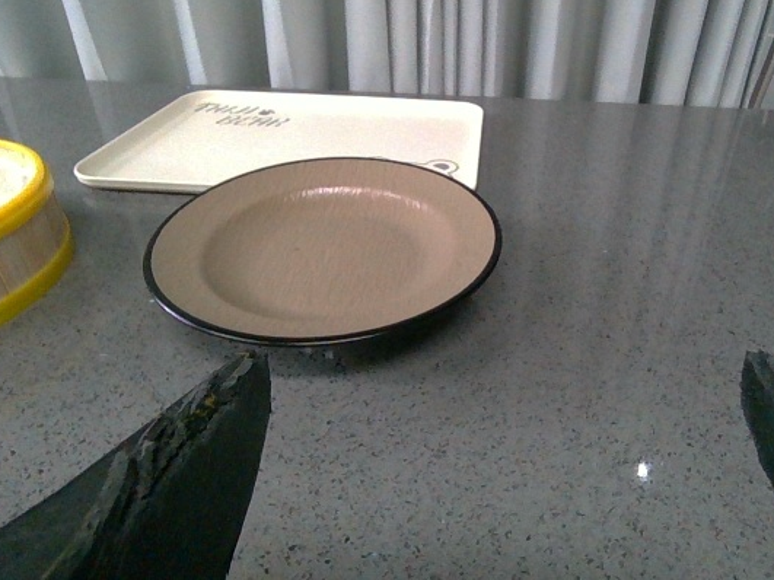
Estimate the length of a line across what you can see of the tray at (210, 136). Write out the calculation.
Actual size ≈ 38.7 cm
Edges: (110, 142), (480, 142)
Size in the image = 480 - 110 = 370 px
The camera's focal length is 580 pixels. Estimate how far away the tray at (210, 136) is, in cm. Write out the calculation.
Depth = focal length × actual size / size in the image = 580 × 38.7 / 370 = 60.7 cm
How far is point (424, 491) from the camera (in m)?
0.268
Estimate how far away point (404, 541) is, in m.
0.248
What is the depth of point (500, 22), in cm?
74.1
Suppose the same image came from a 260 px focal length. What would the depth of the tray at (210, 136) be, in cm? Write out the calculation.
Depth = focal length × actual size / size in the image = 260 × 38.7 / 370 = 27.2 cm
